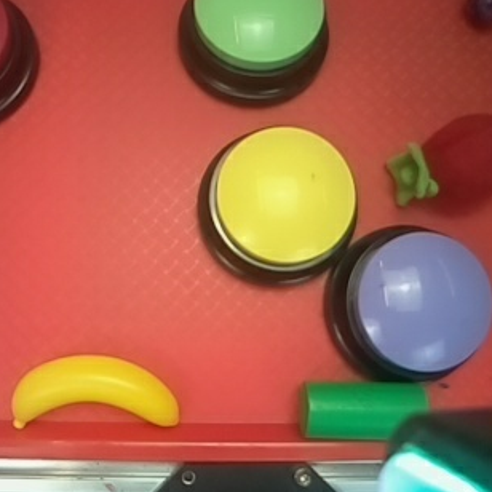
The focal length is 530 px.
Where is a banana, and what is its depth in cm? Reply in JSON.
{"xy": [99, 392], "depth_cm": 26.5}
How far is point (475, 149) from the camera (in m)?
0.27
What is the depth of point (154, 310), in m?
0.29
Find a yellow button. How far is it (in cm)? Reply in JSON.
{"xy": [281, 198], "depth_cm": 25.8}
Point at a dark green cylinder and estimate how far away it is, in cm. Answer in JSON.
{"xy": [360, 411], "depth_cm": 26.0}
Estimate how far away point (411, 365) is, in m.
0.26
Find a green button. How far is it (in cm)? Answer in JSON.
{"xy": [259, 13], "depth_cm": 27.2}
